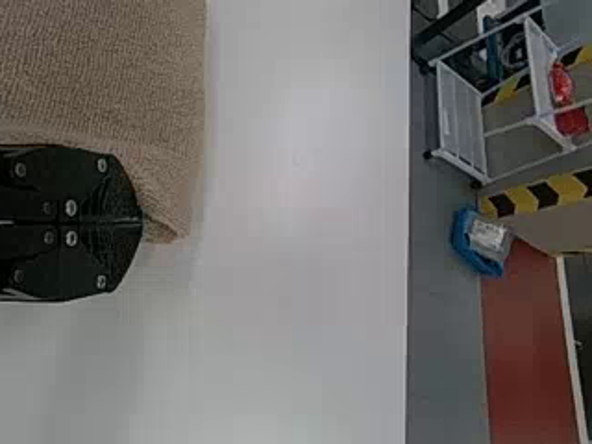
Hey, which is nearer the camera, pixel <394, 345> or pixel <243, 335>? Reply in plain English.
Weighing pixel <394, 345> against pixel <243, 335> for camera distance, the nearer is pixel <243, 335>.
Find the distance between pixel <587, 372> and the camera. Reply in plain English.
The distance from the camera to pixel <587, 372> is 243.4cm.
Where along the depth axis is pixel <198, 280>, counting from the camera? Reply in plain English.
Seen from the camera, pixel <198, 280> lies at a depth of 24.4cm.
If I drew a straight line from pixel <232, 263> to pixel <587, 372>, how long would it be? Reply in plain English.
The Euclidean distance from pixel <232, 263> to pixel <587, 372> measures 292.0cm.
